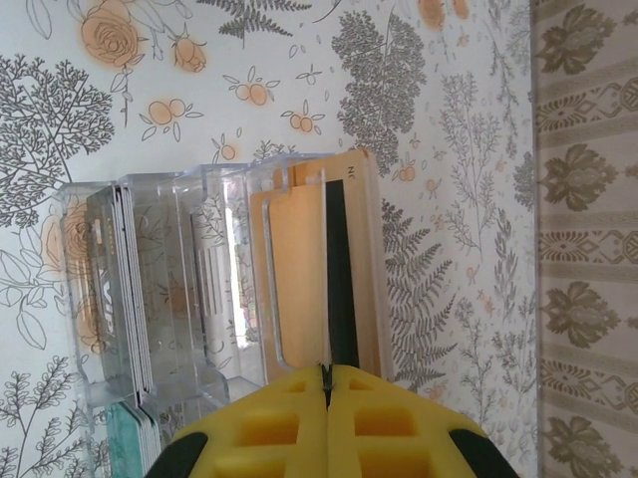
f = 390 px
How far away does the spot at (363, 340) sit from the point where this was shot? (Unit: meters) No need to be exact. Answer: around 0.14 m
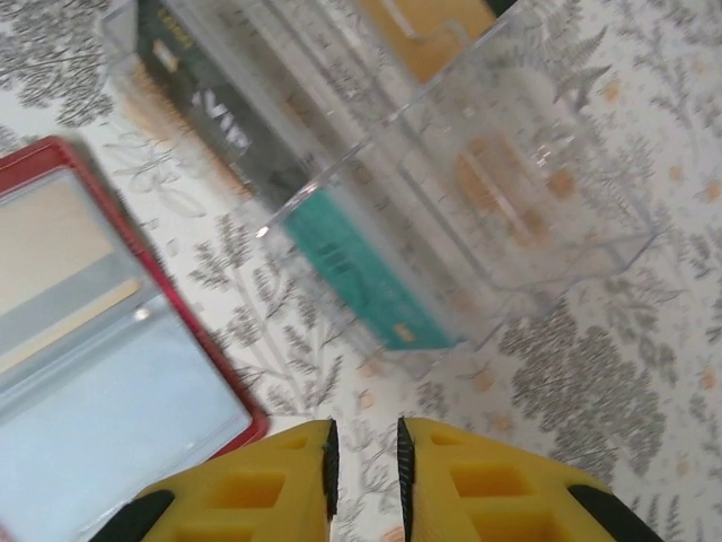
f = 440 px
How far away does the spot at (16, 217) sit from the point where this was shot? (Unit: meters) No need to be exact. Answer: around 0.17 m
